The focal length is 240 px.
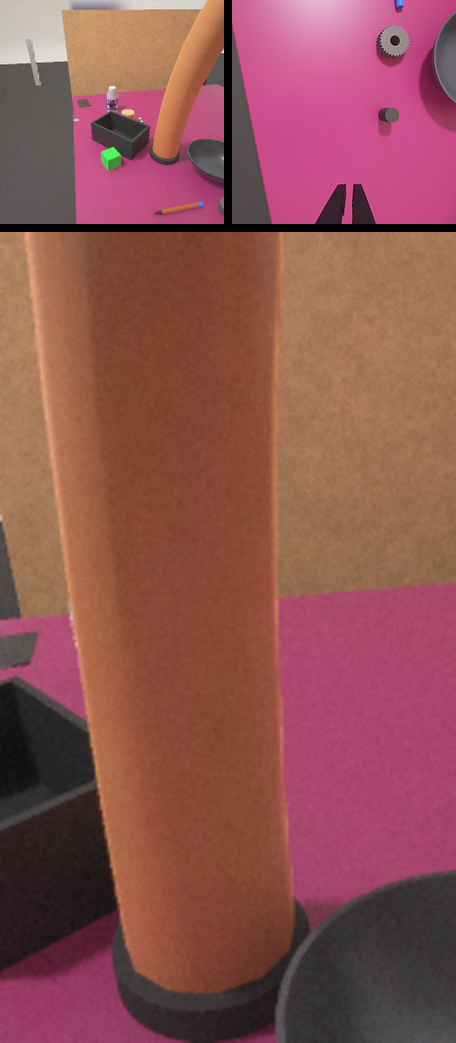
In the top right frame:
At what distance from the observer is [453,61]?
369mm

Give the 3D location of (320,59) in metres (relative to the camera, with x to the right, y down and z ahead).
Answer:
(-0.034, -0.076, 0.342)

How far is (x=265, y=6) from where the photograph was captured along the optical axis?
331mm

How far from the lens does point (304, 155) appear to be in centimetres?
34.0

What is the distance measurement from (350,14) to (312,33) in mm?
64

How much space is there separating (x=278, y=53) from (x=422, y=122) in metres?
0.24

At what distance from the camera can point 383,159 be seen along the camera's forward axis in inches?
14.05

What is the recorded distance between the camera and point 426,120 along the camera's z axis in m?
0.37

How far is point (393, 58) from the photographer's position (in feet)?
1.16

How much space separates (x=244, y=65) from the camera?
0.33 meters

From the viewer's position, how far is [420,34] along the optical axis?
364 mm

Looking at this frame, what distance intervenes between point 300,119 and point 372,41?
0.512 ft

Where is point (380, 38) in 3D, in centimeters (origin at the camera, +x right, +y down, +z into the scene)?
(5.2, -10.5, 33.4)

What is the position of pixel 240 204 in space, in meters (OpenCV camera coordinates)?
(-0.456, 0.409, 1.082)

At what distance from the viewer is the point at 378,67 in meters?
0.35
